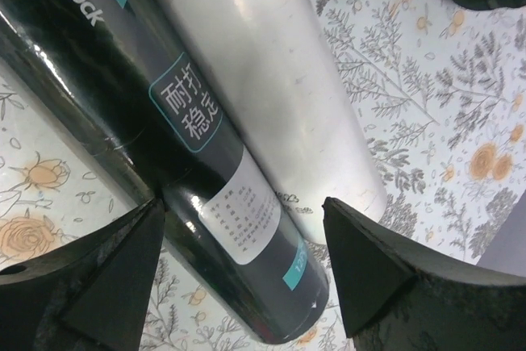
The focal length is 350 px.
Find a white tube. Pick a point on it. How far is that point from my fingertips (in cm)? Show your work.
Where the fingertips would meet: pixel (242, 204), depth ≈ 14.9 cm
White tube: pixel (237, 7), depth ≈ 14.3 cm
Ahead = object depth − fingertip depth = 14.3 − 14.9 = -0.6 cm
Right of the fingertips ≈ -0.2 cm
Down from the fingertips ≈ -8.1 cm
Straight-line distance = √(ahead² + right² + down²) = √((-0.6)² + (-0.2)² + (-8.1)²) = 8.1 cm
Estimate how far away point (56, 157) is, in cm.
18.4
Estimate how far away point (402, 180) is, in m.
0.311
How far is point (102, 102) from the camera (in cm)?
12.5
